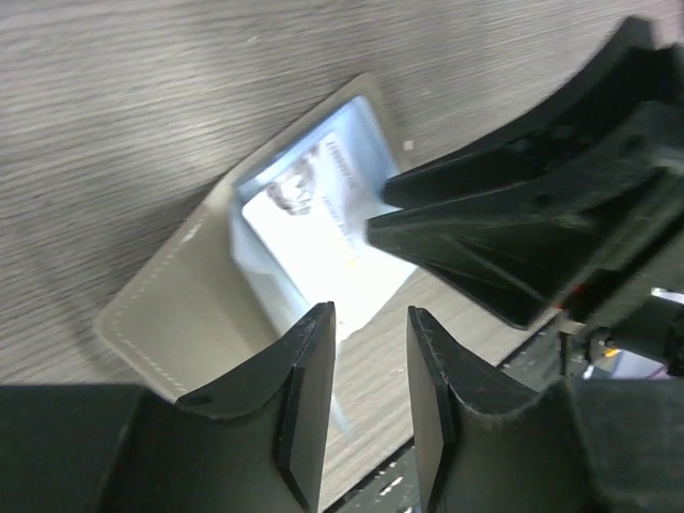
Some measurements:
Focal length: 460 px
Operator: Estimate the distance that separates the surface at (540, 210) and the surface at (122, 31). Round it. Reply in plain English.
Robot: ~15 cm
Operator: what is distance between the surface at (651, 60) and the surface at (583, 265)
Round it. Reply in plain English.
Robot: I'd say 7 cm.
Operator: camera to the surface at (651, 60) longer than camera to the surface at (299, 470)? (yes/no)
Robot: yes
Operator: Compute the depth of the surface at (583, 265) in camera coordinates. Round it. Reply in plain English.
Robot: Somewhere near 15 cm.
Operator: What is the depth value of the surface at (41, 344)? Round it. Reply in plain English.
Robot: Looks like 16 cm.
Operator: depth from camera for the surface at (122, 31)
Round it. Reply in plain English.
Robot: That's 15 cm.
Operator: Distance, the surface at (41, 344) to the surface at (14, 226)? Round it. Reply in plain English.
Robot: Close to 4 cm.
